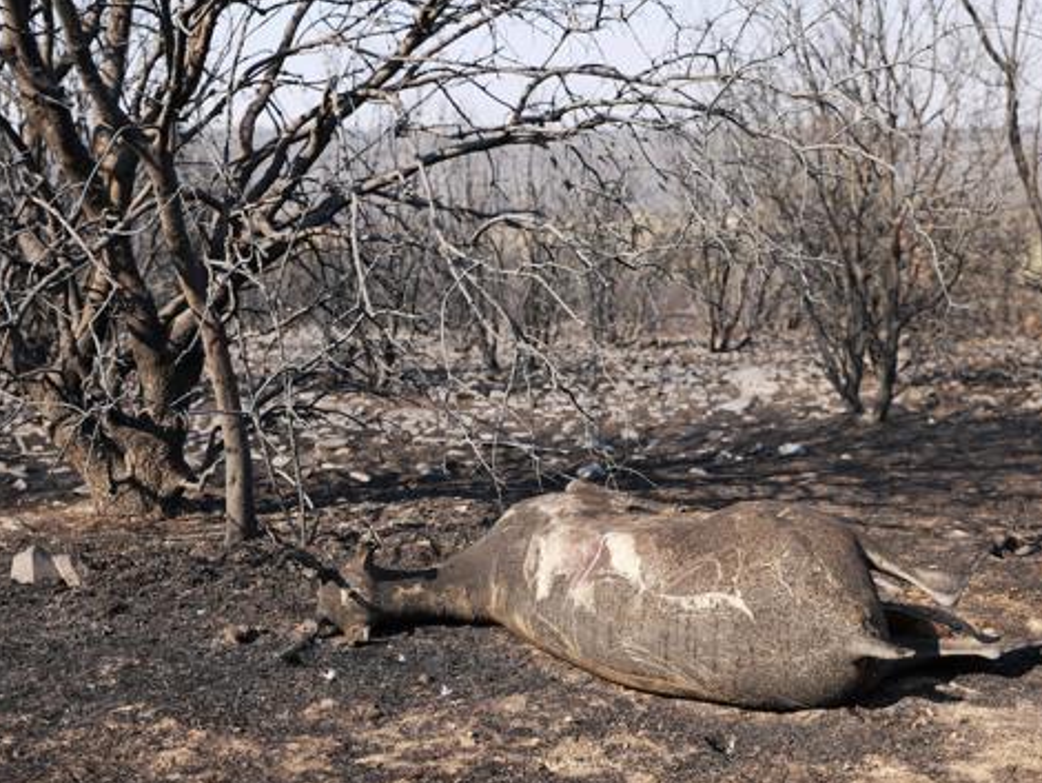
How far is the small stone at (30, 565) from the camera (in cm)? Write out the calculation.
Opposite edges: (9, 571), (56, 570)
True size ≈ 18.6 cm
Size in pixels = √((56 - 9)² + (571 - 570)²) = 47 px
Focal length ≈ 1160 px
Distance = focal length × true size / size in pixels = 1160 × 18.6 / 47 = 459.1 cm
